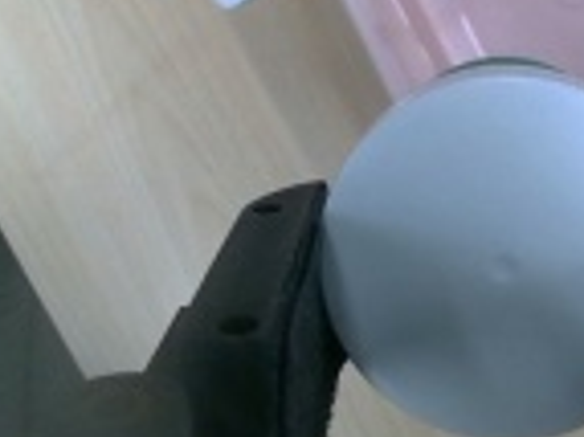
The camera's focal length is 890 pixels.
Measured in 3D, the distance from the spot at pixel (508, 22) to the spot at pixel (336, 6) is 6 centimetres.
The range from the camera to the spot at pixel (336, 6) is 30 centimetres.
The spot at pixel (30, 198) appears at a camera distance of 33 centimetres.
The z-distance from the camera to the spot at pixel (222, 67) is 31 centimetres.
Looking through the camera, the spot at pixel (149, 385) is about 7 centimetres away.
